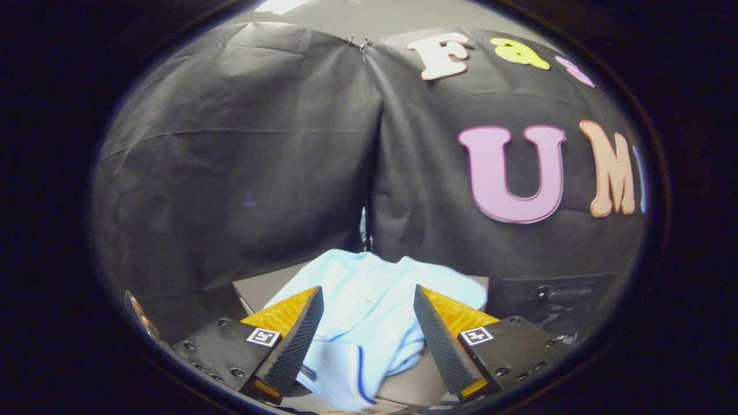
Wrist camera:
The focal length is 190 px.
Range to pixel x=221, y=282? Answer in a sentence.
That's 259 mm.
Check whether the distance from the camera to pixel x=505, y=146 is below 220 mm.
no
Estimate the camera's range to pixel x=262, y=168. Tell me briefly.
324 mm or so.
